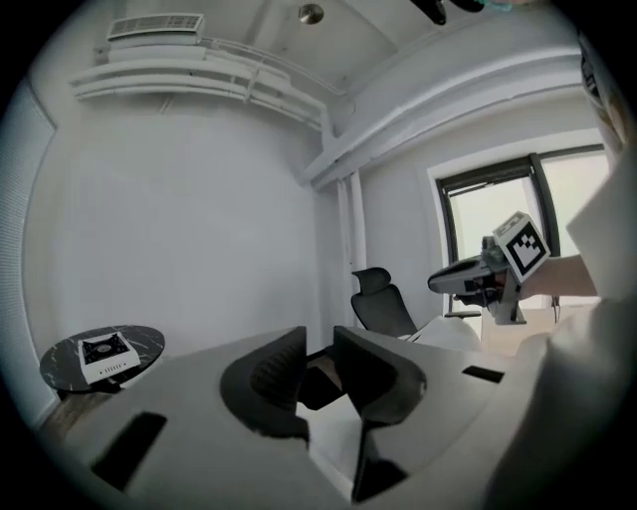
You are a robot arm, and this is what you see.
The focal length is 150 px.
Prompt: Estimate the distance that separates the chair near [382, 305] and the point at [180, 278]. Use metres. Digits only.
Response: 1.53

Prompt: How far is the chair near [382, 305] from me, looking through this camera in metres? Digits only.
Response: 0.93

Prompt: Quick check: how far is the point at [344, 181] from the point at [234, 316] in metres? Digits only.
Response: 1.71

